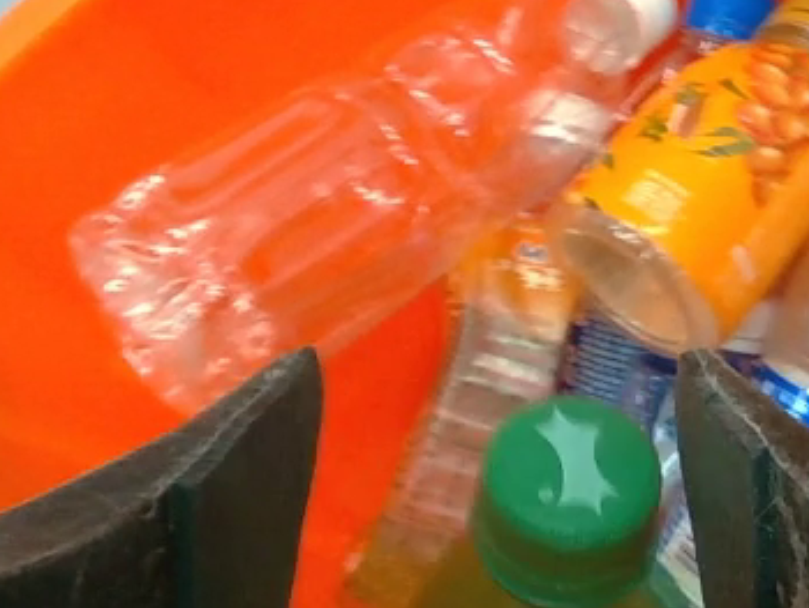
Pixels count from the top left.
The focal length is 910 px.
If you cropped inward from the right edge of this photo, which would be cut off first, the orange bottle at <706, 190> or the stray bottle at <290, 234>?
The orange bottle
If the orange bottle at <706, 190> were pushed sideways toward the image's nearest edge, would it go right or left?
Right
